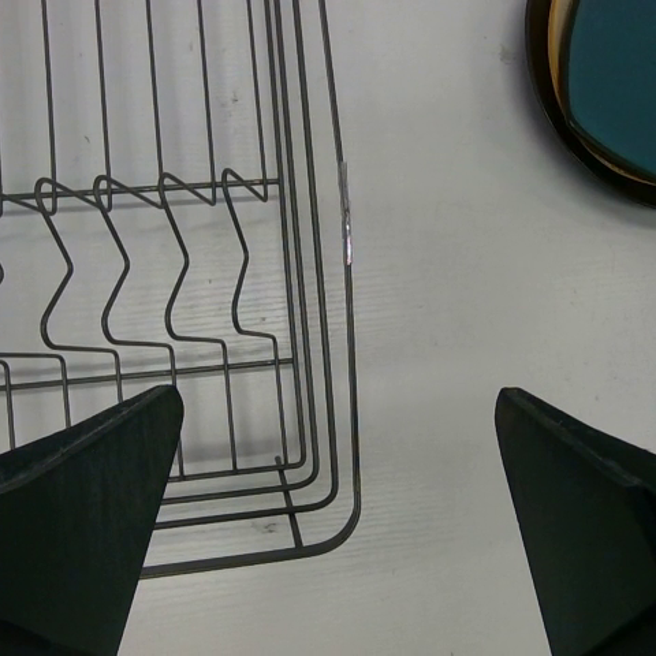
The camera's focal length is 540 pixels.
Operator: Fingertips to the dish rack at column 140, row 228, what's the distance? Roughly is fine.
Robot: I'd put it at 0.24 m.
